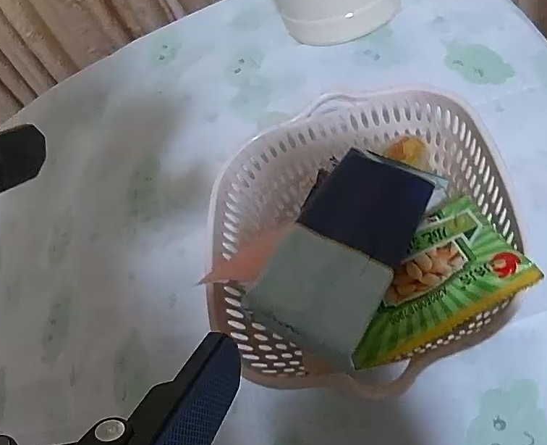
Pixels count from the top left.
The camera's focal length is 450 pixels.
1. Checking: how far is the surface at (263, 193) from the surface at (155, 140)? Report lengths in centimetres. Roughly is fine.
21 centimetres
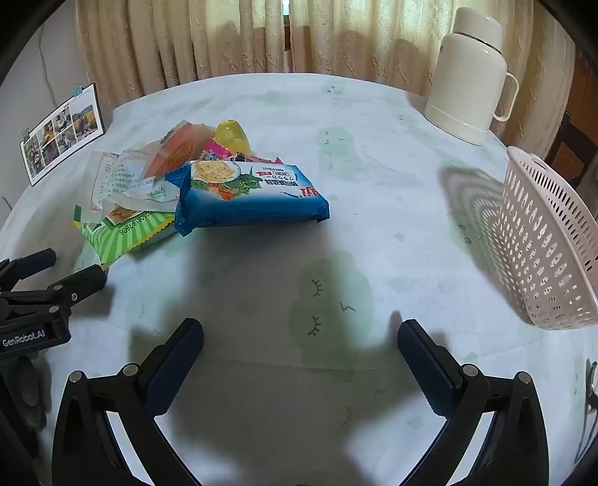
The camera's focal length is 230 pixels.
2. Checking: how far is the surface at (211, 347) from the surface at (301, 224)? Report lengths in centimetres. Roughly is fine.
9 centimetres
